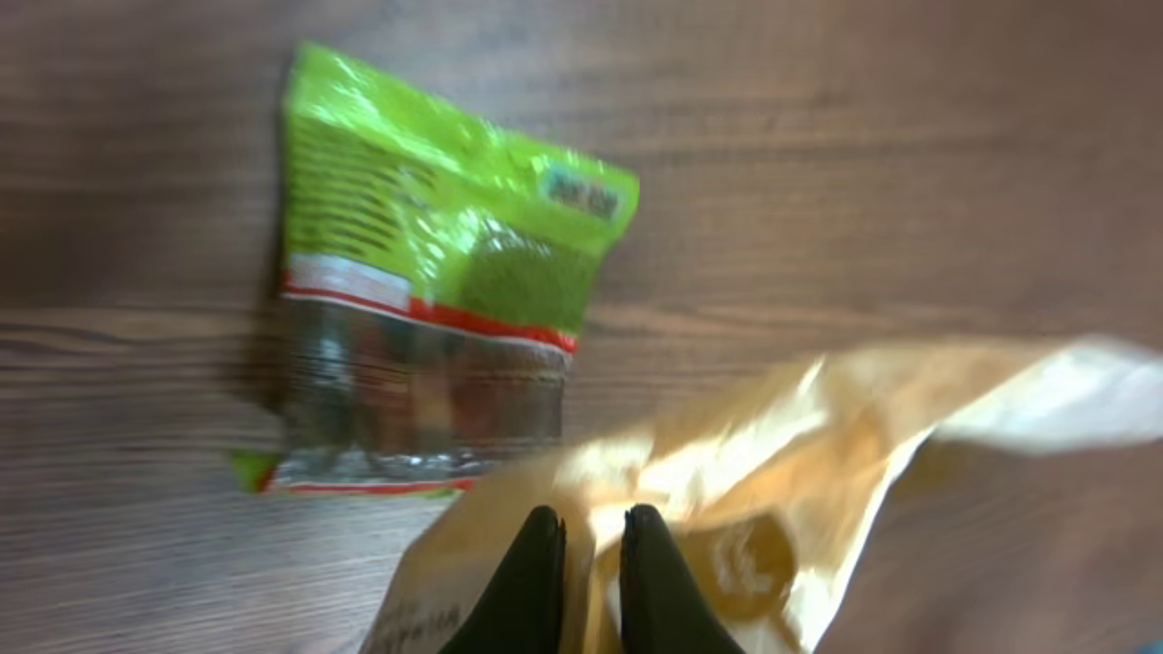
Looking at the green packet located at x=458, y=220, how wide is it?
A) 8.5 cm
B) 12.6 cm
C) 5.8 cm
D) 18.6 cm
B
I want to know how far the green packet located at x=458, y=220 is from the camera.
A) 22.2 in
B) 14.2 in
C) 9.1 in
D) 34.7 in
C
